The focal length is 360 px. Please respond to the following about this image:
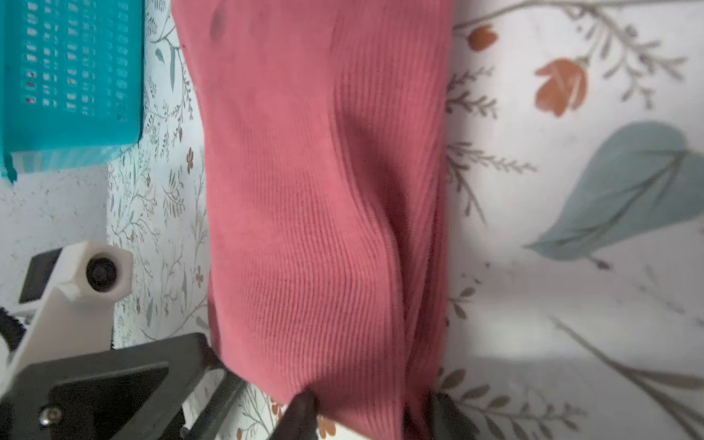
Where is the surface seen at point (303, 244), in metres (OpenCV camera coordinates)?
(-0.014, 0.007, 0.106)

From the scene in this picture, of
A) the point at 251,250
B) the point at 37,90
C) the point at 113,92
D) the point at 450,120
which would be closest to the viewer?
the point at 450,120

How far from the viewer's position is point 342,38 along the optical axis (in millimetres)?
93

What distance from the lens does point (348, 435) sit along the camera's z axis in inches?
5.10

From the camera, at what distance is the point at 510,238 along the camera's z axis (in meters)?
0.083

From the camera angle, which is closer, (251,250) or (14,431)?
(251,250)

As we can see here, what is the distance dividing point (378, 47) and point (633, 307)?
0.076m

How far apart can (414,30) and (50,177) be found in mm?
696

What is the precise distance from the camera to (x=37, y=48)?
1.035ft

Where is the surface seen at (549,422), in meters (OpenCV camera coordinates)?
(0.043, 0.041, 0.077)

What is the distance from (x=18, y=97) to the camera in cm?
30.6

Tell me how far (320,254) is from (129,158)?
43.0 centimetres

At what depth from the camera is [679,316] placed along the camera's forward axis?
2.35 inches

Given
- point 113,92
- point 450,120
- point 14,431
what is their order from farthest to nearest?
point 113,92 → point 14,431 → point 450,120

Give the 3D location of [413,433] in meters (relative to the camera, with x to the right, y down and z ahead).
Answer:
(0.016, 0.051, 0.093)

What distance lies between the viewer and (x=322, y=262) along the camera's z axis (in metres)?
0.101

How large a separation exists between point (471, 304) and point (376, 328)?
0.025 m

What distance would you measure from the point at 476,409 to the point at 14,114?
393 millimetres

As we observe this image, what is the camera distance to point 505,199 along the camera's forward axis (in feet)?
0.275

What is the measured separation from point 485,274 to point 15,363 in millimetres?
203

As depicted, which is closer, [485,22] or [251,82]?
[485,22]

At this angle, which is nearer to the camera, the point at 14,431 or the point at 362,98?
the point at 362,98

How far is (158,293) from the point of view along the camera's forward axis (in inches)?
13.10
